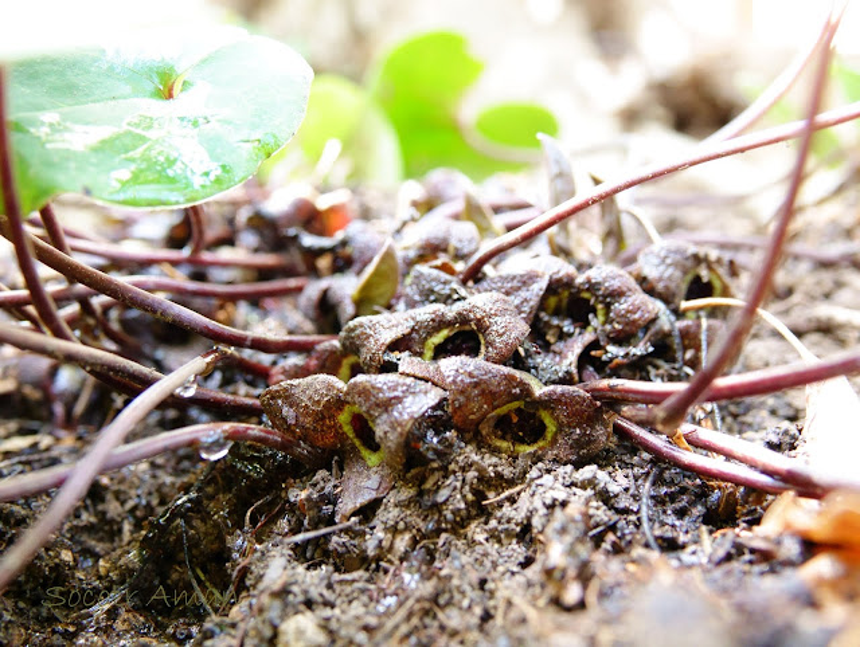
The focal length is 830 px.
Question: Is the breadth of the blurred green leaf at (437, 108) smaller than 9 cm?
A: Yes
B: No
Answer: A

